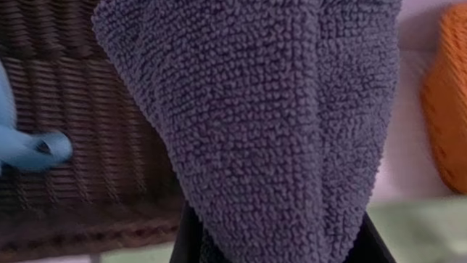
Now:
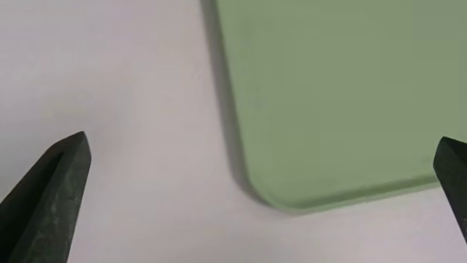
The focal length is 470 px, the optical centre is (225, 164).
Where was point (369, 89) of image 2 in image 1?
out of view
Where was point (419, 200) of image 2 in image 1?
out of view
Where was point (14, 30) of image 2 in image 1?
out of view
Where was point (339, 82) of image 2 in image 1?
out of view
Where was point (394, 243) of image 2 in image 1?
out of view
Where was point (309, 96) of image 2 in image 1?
out of view
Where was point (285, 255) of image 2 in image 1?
out of view
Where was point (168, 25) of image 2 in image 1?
out of view
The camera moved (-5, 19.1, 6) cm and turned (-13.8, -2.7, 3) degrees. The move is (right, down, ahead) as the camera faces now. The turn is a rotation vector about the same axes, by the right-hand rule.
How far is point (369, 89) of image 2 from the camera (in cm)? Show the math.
Match in image 1: out of view, so can't triangulate
Estimated depth ≈ 31.3 cm
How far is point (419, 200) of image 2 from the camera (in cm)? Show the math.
Match in image 1: out of view, so can't triangulate
Estimated depth ≈ 31.6 cm
